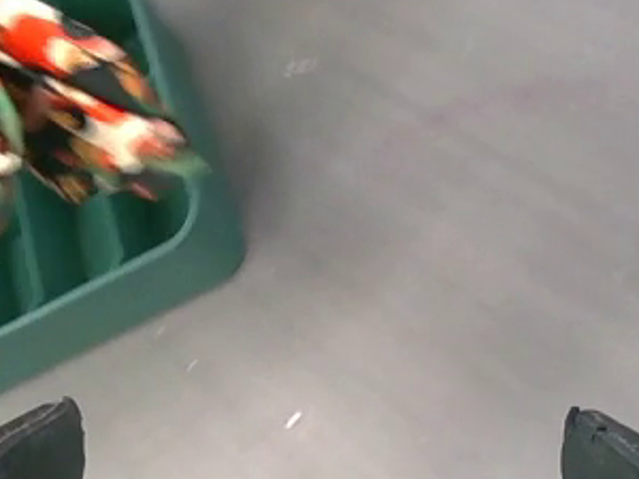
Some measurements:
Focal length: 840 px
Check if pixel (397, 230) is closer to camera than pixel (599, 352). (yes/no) No.
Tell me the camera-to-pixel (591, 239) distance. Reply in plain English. It's 46.8cm away.
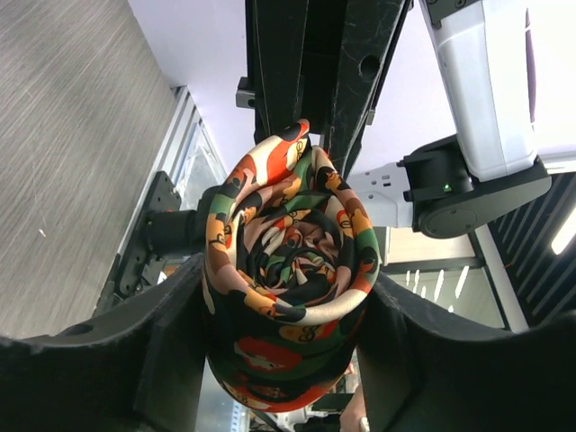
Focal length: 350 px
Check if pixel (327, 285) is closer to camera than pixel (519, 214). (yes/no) Yes.
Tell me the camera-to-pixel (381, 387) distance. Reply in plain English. It's 9.0cm away.
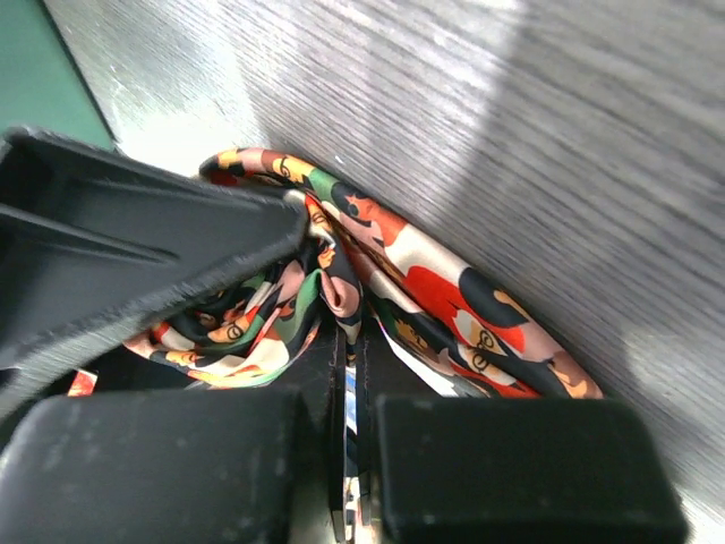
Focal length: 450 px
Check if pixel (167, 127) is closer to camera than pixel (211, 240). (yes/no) No.
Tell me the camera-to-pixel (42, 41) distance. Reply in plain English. It's 21.7cm away.
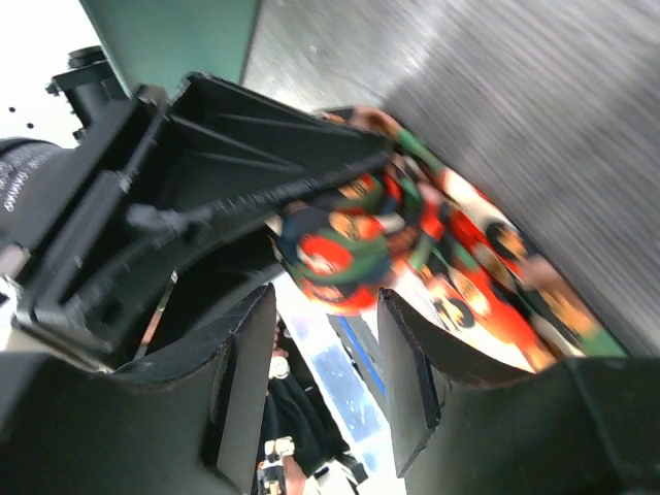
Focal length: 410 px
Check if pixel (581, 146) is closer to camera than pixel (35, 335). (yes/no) Yes.
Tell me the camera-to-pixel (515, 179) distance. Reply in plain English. It's 11.1cm away.
